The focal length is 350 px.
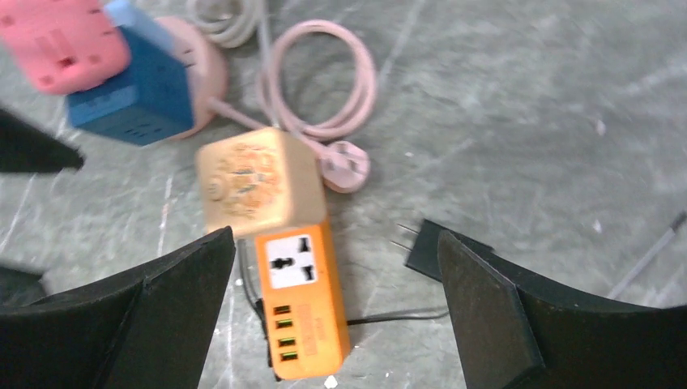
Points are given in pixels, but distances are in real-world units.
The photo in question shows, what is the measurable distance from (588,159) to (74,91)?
348 mm

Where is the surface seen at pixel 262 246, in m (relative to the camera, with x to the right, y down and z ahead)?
(-0.062, 0.039, 0.252)

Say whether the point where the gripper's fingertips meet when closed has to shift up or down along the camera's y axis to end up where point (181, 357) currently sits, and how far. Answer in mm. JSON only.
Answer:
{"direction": "down", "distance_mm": 31}

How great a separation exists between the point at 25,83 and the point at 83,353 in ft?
1.482

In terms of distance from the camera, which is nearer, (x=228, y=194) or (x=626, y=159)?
(x=228, y=194)

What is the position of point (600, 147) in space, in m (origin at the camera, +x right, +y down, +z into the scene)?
(0.169, -0.030, 0.234)

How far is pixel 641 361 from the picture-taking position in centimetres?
4.9

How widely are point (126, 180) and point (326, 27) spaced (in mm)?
232

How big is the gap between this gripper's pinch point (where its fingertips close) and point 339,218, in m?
0.125

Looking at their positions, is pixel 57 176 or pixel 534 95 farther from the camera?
pixel 57 176

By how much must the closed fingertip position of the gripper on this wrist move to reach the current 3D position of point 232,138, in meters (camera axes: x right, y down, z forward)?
(-0.061, -0.049, 0.050)

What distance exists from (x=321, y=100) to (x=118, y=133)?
6.03 inches

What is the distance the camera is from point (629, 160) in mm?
230

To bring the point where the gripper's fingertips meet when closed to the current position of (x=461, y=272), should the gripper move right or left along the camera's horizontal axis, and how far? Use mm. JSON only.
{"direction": "right", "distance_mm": 43}

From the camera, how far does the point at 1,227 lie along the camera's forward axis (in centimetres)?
36.4

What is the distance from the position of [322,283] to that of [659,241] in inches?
8.64

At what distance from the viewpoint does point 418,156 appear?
0.264 metres

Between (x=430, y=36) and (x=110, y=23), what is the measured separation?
0.711 feet

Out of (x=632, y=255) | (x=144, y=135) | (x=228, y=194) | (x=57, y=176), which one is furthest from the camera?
(x=57, y=176)

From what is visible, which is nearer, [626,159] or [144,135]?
[626,159]

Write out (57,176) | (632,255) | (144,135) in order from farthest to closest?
1. (57,176)
2. (144,135)
3. (632,255)

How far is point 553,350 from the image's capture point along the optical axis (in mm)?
64

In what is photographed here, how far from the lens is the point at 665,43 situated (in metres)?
0.230

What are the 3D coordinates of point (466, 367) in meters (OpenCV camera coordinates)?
(0.038, 0.057, 0.114)

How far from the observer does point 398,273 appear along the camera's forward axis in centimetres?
26.0

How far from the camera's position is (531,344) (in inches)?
2.87

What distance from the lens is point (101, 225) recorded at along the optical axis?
0.332 meters
